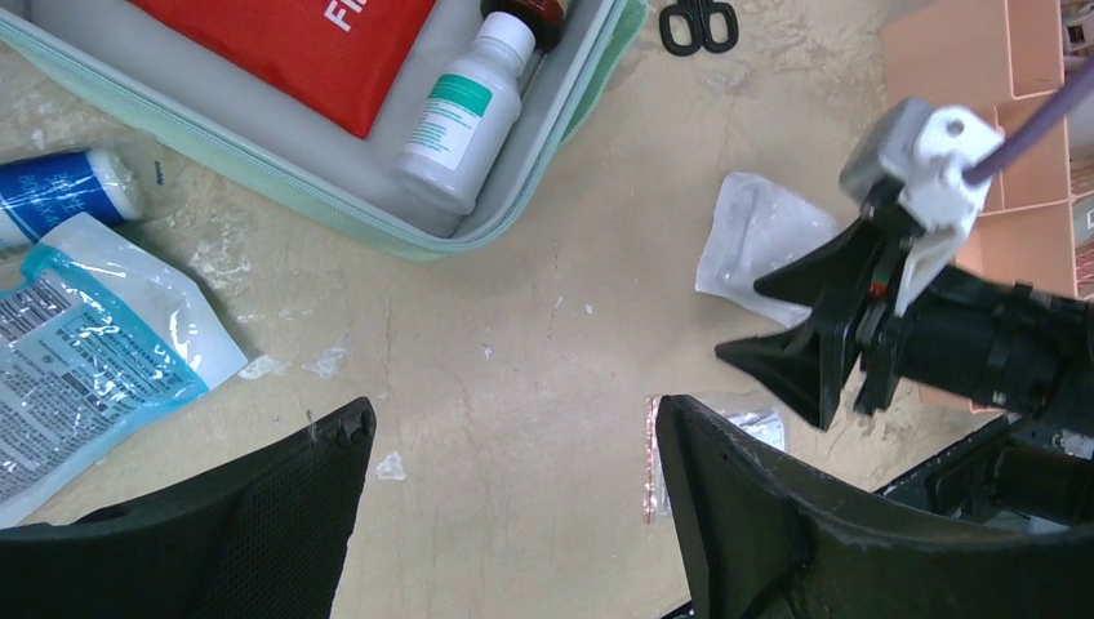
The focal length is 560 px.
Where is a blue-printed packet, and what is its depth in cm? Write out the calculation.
Position in the image: (90, 348)
Edge pixels: (17, 287), (122, 440)
Size in the image = sqrt((122 - 17)^2 + (440 - 287)^2) = 186 px
Physical size ≈ 7.7 cm
Distance from the camera = focal length * physical size / size in the image = 560 * 7.7 / 186 = 23.2 cm
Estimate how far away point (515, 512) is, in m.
0.345
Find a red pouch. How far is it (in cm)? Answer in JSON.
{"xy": [297, 45], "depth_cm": 25.8}
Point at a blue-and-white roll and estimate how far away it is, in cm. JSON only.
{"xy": [58, 213], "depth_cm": 22.6}
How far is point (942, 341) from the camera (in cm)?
24.5
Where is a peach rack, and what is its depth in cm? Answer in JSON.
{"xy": [955, 52], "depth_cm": 40.0}
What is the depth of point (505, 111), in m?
0.274
